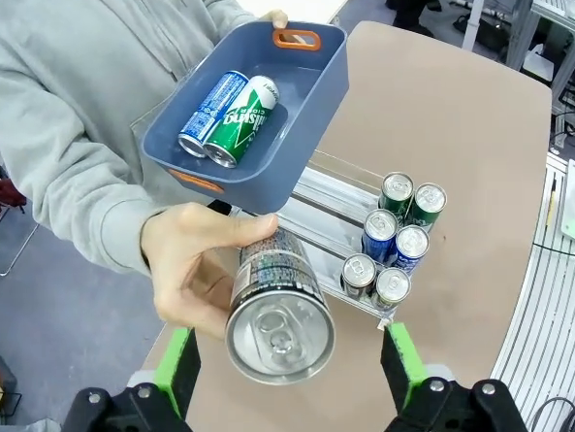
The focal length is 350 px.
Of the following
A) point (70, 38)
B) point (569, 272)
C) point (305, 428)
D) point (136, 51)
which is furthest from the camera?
point (569, 272)

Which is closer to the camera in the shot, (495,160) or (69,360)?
(495,160)

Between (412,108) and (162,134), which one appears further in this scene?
(412,108)

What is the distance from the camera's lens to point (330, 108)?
44.4cm

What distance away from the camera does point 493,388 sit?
0.088 m

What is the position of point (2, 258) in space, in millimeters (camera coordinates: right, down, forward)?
(-2035, 291, 1881)

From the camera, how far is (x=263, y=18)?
50.1cm

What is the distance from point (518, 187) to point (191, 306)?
2.306 ft

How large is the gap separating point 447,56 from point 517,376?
2.703ft

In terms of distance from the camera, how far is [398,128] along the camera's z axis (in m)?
0.740

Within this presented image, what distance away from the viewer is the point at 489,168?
669mm

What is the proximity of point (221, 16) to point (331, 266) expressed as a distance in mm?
517

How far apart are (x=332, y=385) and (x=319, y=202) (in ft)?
1.151

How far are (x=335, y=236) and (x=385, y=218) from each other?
0.158m

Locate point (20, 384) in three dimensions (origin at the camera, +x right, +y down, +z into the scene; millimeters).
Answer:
(-1619, 1006, 1480)

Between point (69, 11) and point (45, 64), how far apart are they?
0.274ft

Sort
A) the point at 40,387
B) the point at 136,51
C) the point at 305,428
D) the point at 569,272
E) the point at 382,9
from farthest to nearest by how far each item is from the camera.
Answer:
1. the point at 382,9
2. the point at 40,387
3. the point at 569,272
4. the point at 305,428
5. the point at 136,51

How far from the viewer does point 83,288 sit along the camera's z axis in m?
1.685

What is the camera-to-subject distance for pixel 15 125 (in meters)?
0.354

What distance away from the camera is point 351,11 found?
2.249 metres

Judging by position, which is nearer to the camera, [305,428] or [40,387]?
[305,428]

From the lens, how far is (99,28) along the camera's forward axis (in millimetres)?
399

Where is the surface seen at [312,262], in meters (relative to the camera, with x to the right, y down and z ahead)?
(0.047, 0.087, 0.646)
